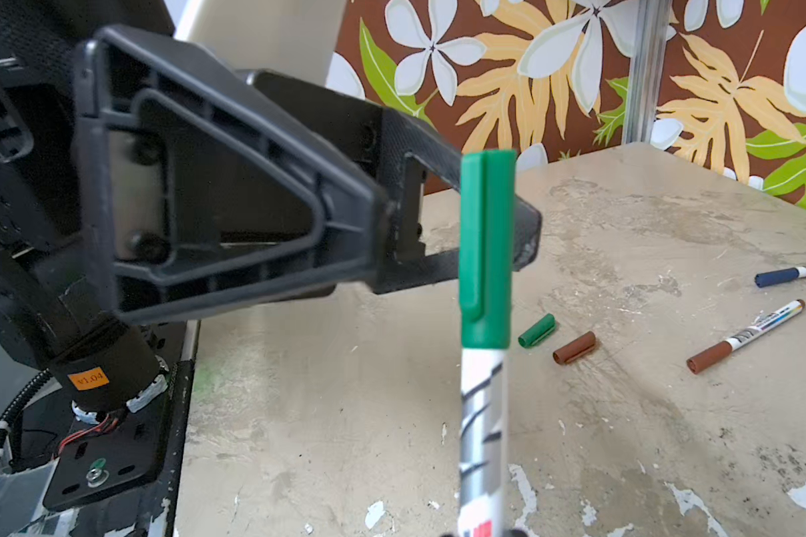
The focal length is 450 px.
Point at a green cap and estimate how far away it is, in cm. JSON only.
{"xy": [487, 193], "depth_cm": 9.3}
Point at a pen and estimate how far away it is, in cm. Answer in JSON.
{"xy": [776, 277], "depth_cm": 44.0}
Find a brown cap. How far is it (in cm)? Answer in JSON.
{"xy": [585, 343], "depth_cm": 38.9}
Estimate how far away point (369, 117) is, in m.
0.168
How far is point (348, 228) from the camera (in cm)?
8.6
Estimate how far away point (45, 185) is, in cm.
20.2
